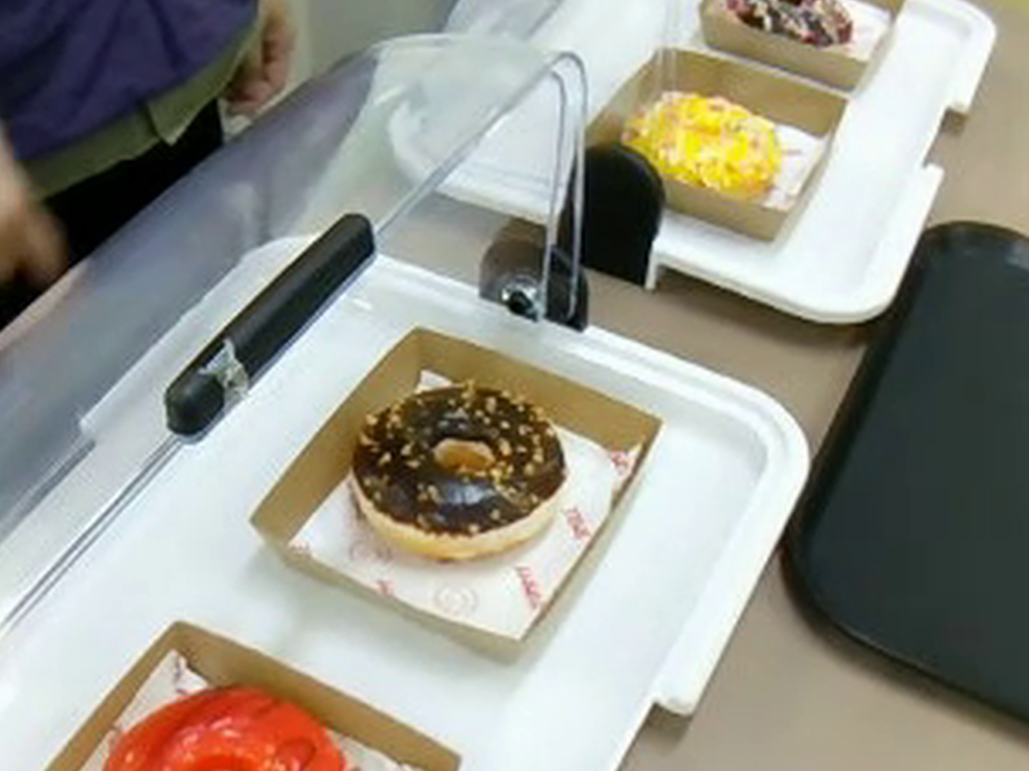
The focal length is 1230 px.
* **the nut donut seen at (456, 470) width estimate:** 9.2 centimeters
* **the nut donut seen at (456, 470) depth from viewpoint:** 53.1 centimeters
